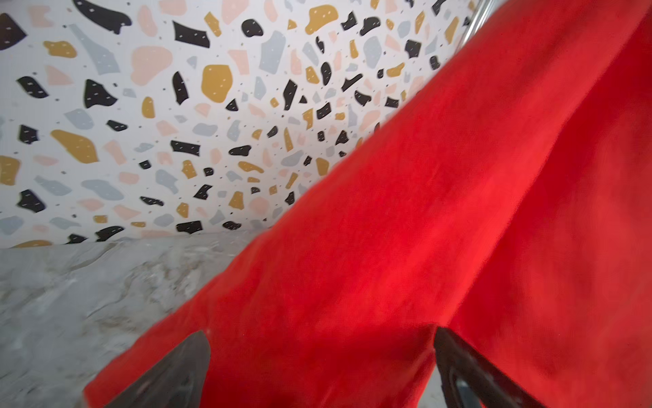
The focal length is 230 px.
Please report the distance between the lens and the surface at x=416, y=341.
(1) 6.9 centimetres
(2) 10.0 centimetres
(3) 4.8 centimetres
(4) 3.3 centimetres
2
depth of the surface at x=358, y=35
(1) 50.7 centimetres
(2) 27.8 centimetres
1
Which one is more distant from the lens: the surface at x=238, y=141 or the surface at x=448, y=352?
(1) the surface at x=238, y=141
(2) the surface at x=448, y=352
1
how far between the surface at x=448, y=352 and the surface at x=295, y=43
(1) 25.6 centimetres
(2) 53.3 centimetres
2
